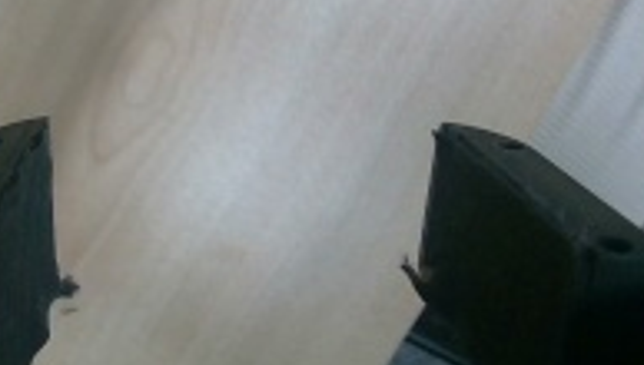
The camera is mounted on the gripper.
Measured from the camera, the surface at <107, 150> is 8.5 inches away.
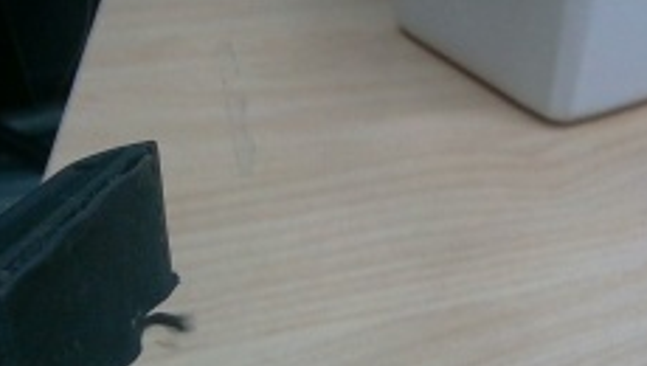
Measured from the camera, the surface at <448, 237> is 8.5 inches away.
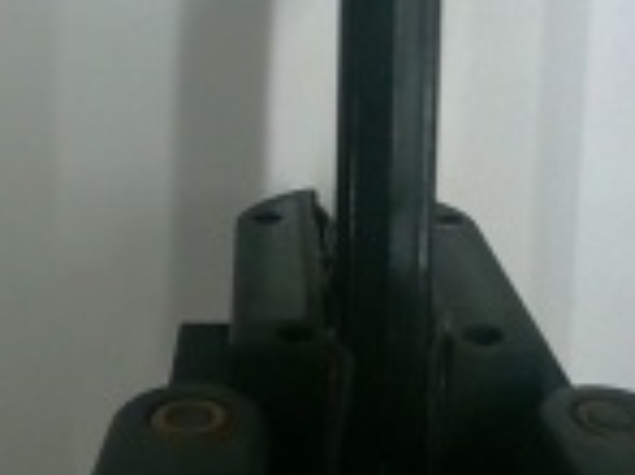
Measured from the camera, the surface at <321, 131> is 6.6 inches away.
